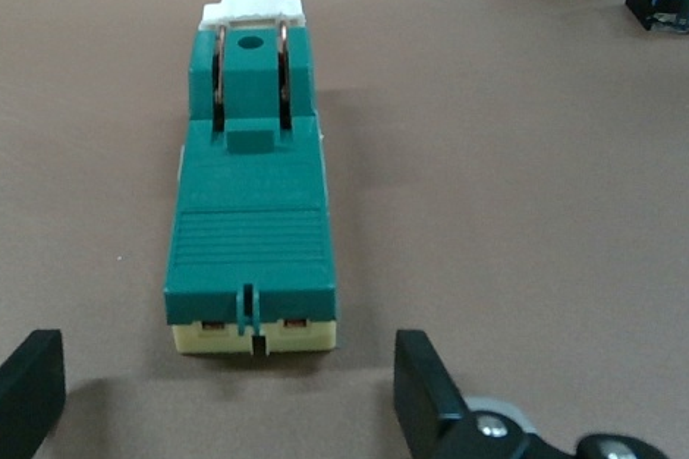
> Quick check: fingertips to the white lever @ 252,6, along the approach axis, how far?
61 mm
